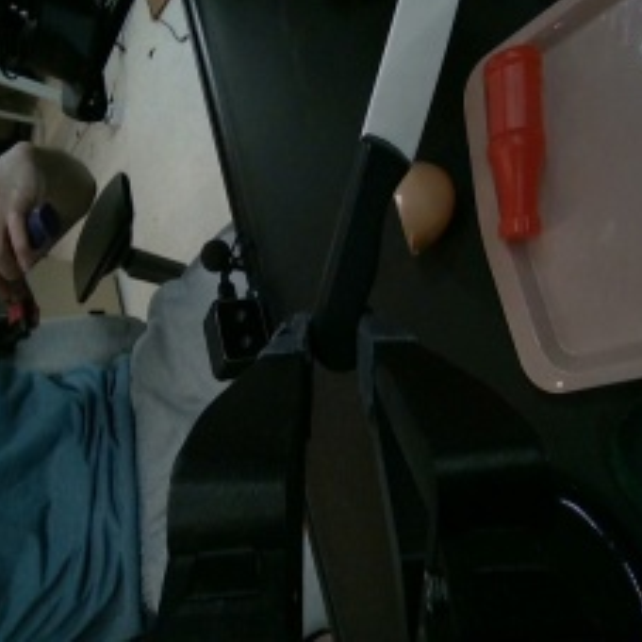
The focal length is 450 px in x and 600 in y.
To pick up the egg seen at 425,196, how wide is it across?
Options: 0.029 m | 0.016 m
0.029 m
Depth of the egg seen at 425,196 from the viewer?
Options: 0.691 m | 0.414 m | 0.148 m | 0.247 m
0.247 m
